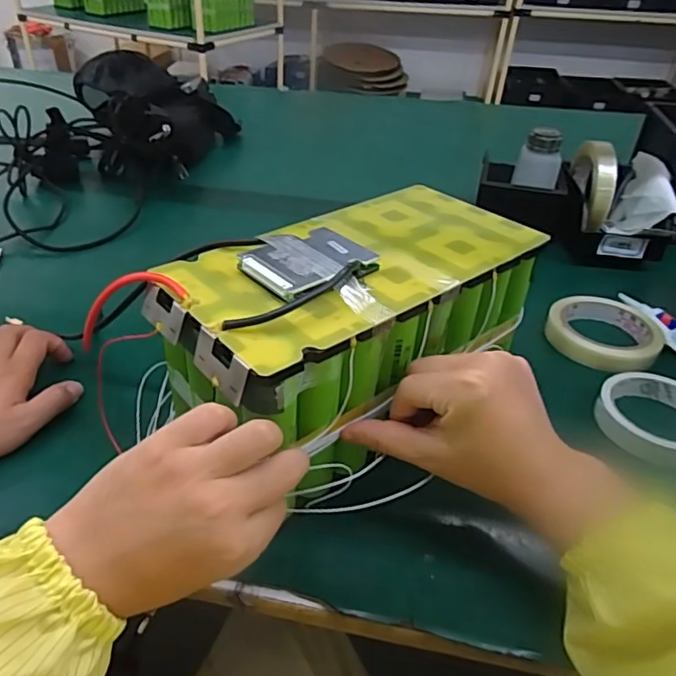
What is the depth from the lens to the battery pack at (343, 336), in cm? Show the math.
Edges: (164, 357), (548, 236)
Real span across the line of sight ≈ 29.5 cm
Span in the image = √((548 - 164)² + (357 - 236)²) = 403 px
Focal length ≈ 550 px
Depth = focal length · real span / span in the image = 550 · 29.5 / 403 = 40.3 cm
